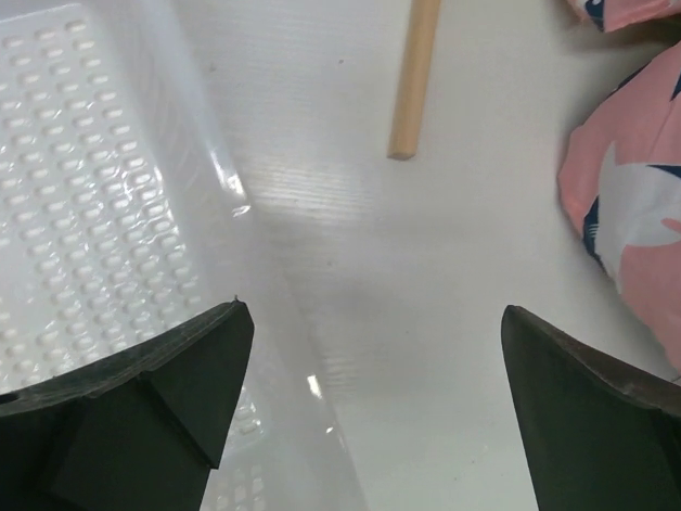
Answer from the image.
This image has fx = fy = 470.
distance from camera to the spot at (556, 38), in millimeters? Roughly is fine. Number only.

309

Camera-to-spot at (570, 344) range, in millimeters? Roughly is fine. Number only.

99

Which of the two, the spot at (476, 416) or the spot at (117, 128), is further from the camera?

spot at (476, 416)

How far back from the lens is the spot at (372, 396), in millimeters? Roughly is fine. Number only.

310

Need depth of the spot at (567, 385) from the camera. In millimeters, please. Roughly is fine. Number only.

87

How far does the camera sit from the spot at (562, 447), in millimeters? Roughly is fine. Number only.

90

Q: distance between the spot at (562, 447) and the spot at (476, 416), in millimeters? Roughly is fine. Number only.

249

